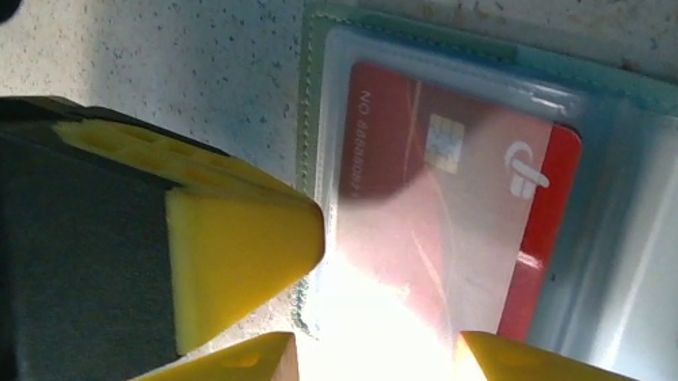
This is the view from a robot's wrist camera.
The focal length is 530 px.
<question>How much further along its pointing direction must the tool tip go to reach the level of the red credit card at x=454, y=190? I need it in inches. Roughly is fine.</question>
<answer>1</answer>
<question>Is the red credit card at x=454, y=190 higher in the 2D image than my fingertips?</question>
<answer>yep</answer>
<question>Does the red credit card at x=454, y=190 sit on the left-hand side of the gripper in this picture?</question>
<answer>nope</answer>
